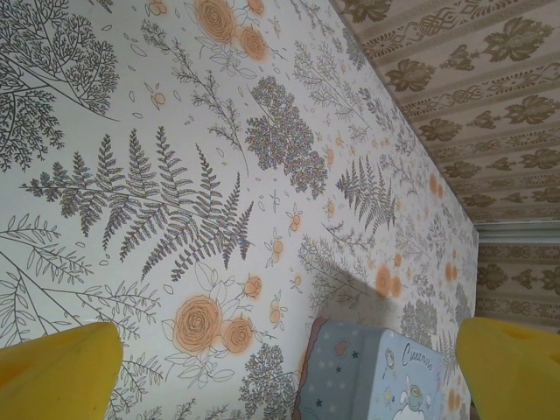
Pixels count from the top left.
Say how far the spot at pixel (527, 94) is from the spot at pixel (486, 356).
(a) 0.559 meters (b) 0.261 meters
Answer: a
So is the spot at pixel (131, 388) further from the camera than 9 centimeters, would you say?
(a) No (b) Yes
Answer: b
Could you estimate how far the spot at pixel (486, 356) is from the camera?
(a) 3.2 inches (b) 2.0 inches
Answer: a
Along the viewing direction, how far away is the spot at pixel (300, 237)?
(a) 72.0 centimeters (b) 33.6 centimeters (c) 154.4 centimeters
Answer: b
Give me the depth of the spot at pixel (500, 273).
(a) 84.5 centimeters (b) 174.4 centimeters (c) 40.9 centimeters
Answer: a
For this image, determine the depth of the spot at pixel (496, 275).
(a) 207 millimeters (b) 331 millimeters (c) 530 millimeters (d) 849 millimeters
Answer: d
